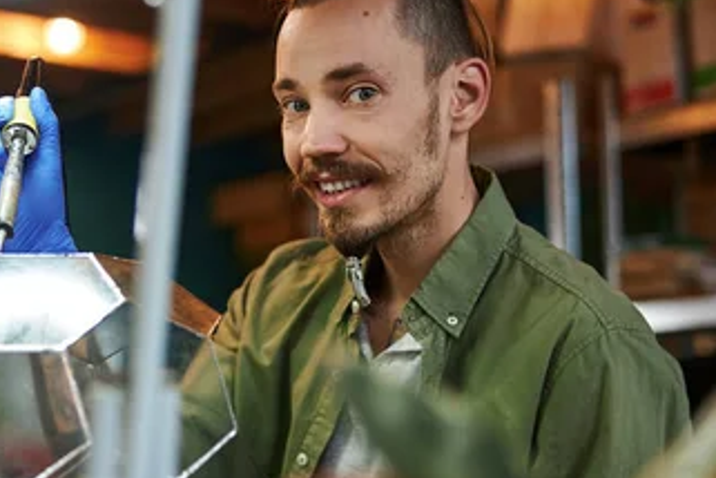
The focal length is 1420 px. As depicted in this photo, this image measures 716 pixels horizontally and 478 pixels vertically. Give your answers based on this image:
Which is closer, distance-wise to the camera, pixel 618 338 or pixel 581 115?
pixel 618 338

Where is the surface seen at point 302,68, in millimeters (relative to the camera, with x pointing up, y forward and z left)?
(202, 1688, 66)

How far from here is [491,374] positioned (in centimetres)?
156

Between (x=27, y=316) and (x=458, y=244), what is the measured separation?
0.88 m

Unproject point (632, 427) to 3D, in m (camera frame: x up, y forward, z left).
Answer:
(-0.19, 1.42, -0.27)

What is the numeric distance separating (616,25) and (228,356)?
81.0 inches

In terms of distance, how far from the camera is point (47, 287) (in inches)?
35.4

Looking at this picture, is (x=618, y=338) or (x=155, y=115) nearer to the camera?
(x=155, y=115)

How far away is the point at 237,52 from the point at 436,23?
12.0 ft

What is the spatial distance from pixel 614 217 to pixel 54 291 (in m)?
2.87

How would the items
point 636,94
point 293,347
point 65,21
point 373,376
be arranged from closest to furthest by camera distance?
point 373,376, point 293,347, point 636,94, point 65,21

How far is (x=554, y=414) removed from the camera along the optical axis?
1.47m

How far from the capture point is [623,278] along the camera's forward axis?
3.52m

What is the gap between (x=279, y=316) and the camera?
1905mm

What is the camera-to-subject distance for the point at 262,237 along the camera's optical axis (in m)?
5.23

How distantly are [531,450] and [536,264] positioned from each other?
28cm

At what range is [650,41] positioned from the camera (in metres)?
3.61

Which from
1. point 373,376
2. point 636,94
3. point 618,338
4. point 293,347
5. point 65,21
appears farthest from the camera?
point 65,21

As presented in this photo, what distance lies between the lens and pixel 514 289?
166 centimetres

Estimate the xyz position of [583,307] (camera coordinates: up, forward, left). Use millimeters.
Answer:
(-75, 1568, -246)

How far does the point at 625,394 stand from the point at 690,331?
2.09 meters

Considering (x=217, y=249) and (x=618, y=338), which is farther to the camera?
(x=217, y=249)

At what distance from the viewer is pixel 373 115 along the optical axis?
1684 mm
